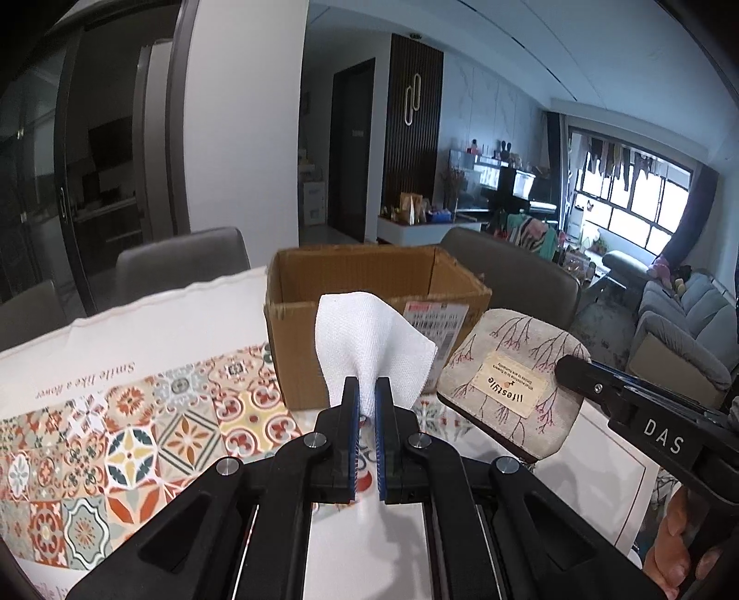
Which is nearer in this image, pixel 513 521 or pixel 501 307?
pixel 513 521

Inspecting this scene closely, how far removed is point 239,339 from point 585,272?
2.10 metres

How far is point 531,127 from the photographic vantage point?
9.977 feet

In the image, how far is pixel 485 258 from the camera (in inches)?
22.26

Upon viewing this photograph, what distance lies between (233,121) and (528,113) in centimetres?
407.9

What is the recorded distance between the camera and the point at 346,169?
117.48 inches

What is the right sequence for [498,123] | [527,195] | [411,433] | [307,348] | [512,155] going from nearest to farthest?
[411,433] → [307,348] → [498,123] → [512,155] → [527,195]

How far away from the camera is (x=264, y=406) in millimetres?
321

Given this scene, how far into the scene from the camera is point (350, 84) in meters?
2.42

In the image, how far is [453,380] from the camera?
17.8 centimetres

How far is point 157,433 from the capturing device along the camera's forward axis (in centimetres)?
25.7

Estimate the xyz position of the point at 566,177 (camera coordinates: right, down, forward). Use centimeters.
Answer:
(328.3, -224.9, 338.2)

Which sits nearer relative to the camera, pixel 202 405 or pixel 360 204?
pixel 202 405

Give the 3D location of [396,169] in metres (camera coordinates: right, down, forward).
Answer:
(0.281, -1.366, 2.428)

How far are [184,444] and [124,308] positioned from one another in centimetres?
44.1

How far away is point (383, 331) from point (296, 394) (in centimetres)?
19.3

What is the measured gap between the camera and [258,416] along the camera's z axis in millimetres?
308

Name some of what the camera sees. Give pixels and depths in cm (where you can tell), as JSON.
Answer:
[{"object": "worktop", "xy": [138, 323], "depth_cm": 43.6}, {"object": "tiled-pattern mat", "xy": [115, 439]}, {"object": "grey pouch", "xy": [507, 383], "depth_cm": 15.7}, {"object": "white cloth", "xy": [369, 351], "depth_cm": 14.1}]
